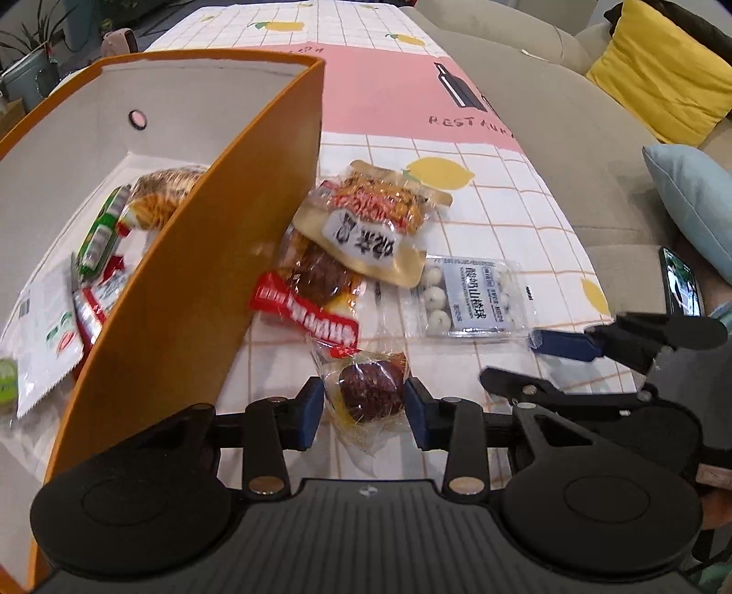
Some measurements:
[request] Do you see an orange box anywhere? True or false?
[reply] True.
[request] Give the pixel coordinates of a dark brown cake.
[reply] (371,393)
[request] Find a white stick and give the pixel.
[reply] No white stick in view, so I can't say.
[request] Which of the spot at (543,96) and the spot at (447,203) is at the front, depth-wise?
[reply] The spot at (447,203).
[request] Check whether the camera can see a tan nut snack bag. True or false?
[reply] True.
[request] Give the pixel coordinates of a red-labelled brown cake packet.
[reply] (311,293)
[request] Tell me how far into the scene the spot at (339,62) sits, measured from the camera. Round it.
[reply] 41 cm.
